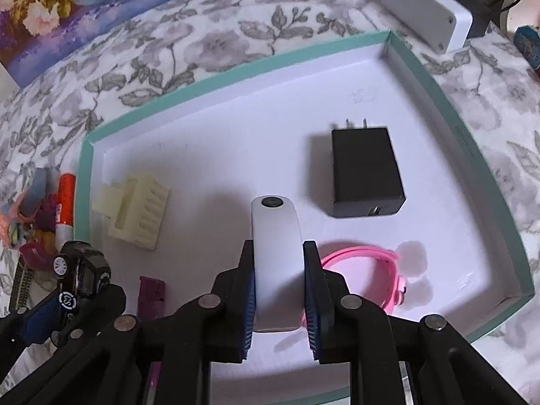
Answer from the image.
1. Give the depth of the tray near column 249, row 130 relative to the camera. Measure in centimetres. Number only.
21.4
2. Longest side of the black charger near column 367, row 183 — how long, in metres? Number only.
0.055
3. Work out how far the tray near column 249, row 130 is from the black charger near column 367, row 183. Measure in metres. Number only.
0.103
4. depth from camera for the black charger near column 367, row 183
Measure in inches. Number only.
5.9
